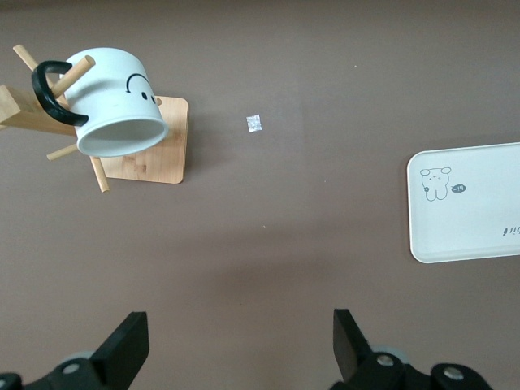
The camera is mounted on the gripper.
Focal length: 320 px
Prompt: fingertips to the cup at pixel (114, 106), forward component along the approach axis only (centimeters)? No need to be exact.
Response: Measured along the approach axis, the fingertips are short of the cup at pixel (114, 106) by 15 centimeters.

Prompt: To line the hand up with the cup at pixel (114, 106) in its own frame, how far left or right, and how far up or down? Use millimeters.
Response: To center the cup at pixel (114, 106) on the tool axis, the gripper moves 134 millimeters left and 138 millimeters up.

